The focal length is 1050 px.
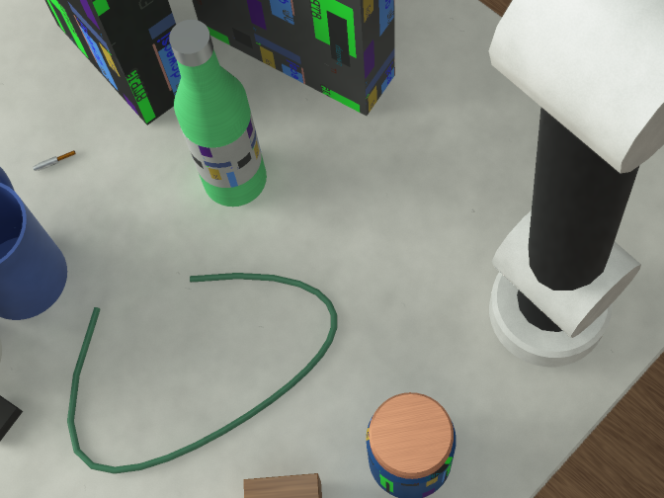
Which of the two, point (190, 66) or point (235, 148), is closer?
point (190, 66)

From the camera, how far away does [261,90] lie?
1021 millimetres

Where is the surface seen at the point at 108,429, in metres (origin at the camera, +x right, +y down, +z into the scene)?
(-0.191, 0.154, 0.900)

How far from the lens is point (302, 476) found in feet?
2.742

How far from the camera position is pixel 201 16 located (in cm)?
102.4

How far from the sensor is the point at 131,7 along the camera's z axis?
0.869 m

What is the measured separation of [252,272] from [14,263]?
20.8 centimetres

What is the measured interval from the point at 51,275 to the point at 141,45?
215 mm

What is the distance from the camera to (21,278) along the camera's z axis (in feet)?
2.878

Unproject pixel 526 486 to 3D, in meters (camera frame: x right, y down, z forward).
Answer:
(0.159, 0.194, 0.861)

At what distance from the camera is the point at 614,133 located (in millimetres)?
468

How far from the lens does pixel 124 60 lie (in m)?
0.915

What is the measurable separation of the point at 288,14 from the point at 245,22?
7.3 centimetres

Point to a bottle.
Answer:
[215, 120]

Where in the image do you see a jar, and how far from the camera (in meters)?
(410, 446), 0.783 meters

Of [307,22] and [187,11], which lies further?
[187,11]

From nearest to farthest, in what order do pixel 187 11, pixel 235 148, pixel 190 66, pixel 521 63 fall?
1. pixel 521 63
2. pixel 190 66
3. pixel 235 148
4. pixel 187 11

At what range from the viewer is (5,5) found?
42.45 inches

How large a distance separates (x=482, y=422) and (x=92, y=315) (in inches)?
13.92

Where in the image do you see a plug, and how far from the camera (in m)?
[51,161], 0.997 m
